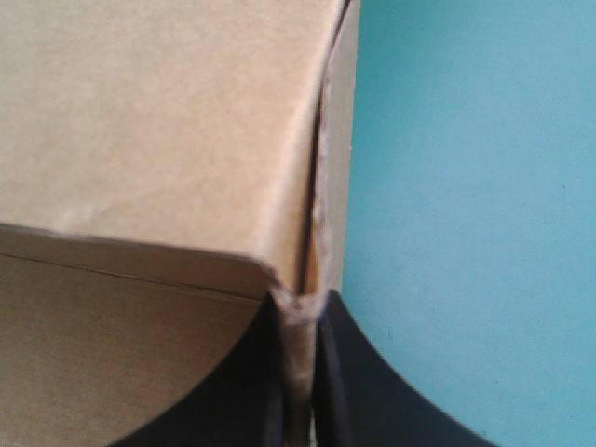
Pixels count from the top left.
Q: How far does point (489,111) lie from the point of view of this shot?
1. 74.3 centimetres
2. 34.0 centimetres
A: 2
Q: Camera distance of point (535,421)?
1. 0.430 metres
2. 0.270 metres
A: 2
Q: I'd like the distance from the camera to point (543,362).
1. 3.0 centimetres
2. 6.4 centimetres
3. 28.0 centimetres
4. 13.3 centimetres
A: 3
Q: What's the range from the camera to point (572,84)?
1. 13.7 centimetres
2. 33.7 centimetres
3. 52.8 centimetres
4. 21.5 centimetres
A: 2
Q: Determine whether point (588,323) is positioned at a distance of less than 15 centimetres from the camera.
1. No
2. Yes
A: 1
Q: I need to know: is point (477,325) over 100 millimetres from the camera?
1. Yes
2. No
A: 1
